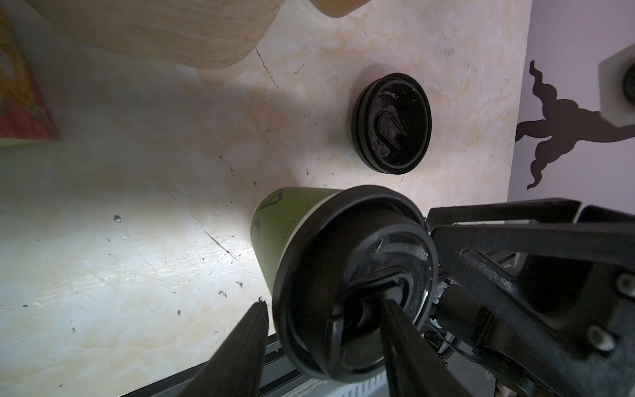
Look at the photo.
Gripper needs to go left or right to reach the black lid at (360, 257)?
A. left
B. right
B

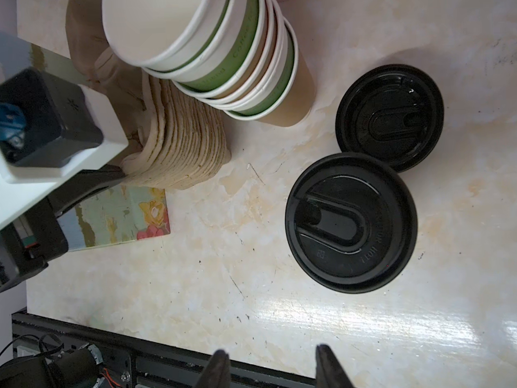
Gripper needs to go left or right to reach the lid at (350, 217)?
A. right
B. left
A

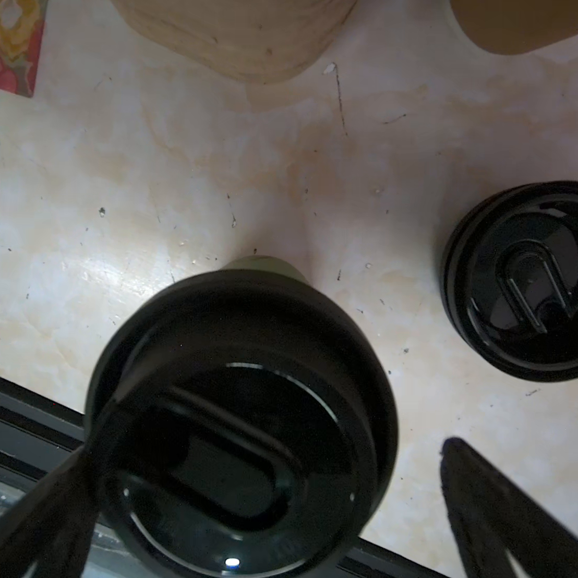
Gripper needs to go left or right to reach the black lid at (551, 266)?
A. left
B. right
B

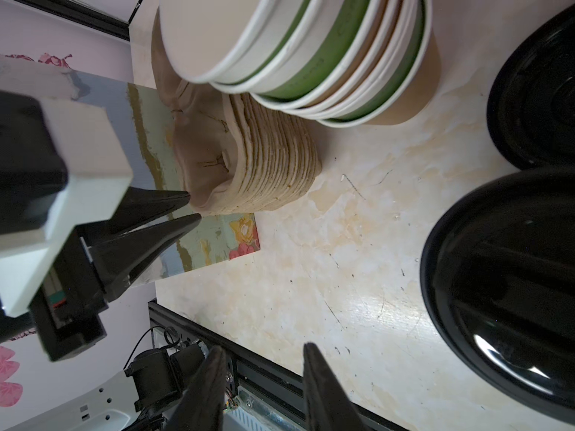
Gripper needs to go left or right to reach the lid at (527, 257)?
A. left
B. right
B

